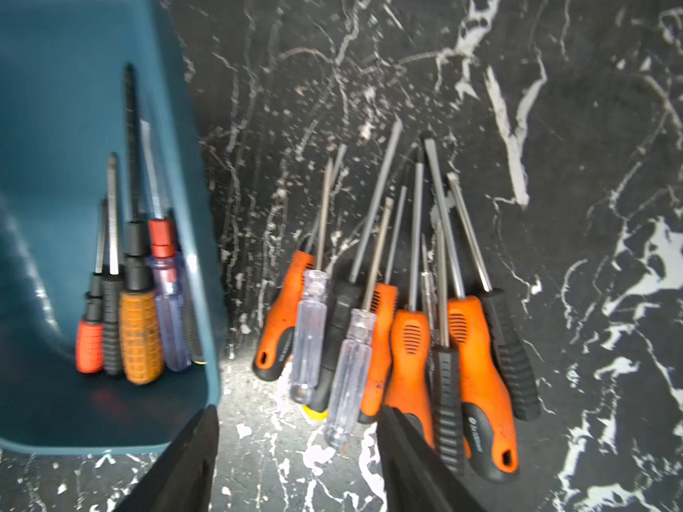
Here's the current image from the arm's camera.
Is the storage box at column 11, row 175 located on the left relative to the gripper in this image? yes
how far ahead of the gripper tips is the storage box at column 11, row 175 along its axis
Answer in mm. Roughly 121 mm.
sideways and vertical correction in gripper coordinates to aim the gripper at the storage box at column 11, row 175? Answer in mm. Left: 185 mm, up: 50 mm.
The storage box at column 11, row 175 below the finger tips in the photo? No.
